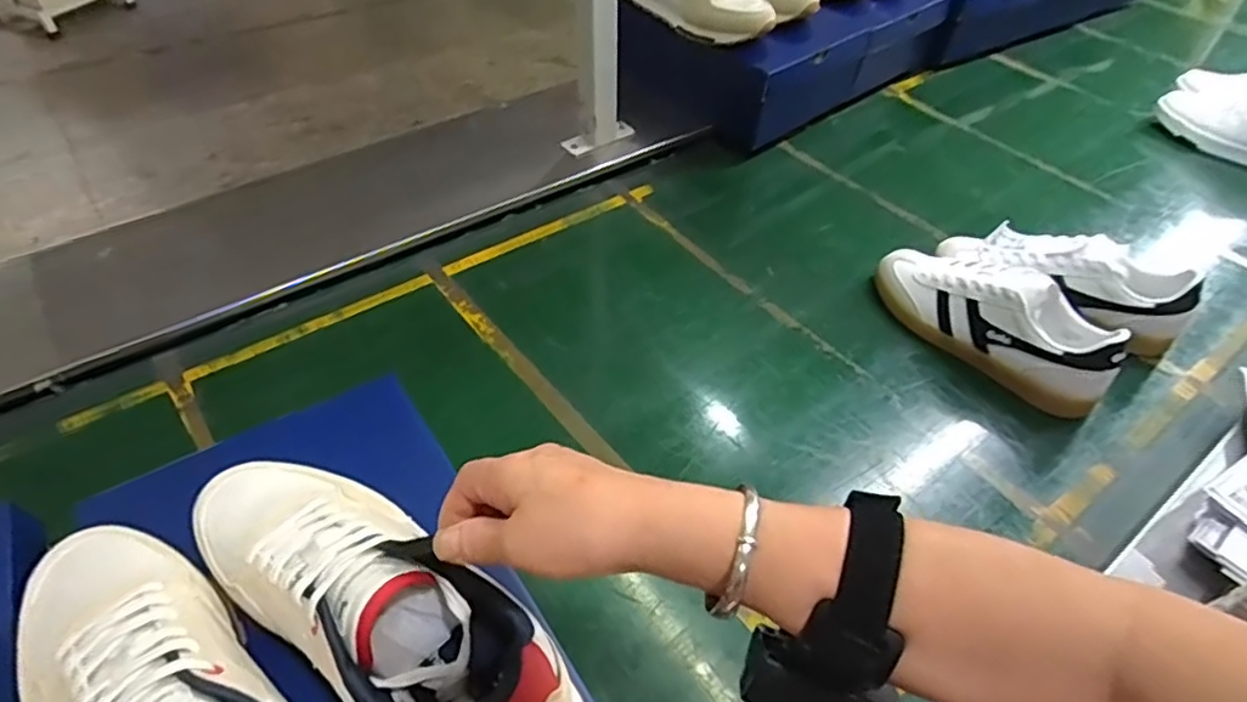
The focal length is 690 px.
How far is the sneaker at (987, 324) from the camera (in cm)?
79.6
